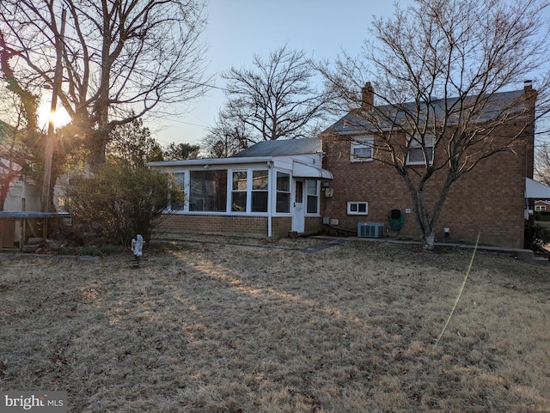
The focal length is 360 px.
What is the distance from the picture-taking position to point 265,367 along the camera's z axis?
322cm

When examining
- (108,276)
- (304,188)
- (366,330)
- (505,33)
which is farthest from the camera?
(304,188)

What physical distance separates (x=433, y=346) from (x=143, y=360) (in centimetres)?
286

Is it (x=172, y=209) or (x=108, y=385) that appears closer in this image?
(x=108, y=385)

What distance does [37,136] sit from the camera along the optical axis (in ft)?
51.6

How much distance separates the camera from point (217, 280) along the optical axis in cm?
654

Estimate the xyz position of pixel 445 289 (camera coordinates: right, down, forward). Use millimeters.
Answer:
(2920, 1427, 6230)

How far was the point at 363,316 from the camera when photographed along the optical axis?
4648 mm

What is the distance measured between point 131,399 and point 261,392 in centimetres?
97

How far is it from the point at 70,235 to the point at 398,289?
8.42 meters

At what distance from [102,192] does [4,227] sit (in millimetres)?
2900

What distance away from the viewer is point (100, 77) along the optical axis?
41.3 feet

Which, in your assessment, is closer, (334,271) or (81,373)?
(81,373)

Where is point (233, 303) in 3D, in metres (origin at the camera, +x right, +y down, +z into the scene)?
(-0.59, 1.36, 5.11)

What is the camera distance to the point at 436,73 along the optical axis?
9508mm

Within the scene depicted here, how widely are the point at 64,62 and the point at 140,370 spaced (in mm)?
9702

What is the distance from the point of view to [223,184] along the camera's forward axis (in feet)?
41.6

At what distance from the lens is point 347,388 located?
9.45ft

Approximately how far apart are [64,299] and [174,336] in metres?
2.33

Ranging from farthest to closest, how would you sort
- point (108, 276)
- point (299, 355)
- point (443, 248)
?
point (443, 248) → point (108, 276) → point (299, 355)

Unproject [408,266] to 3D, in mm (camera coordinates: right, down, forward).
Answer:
(3046, 1371, 8297)

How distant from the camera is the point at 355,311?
191 inches

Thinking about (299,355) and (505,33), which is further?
(505,33)
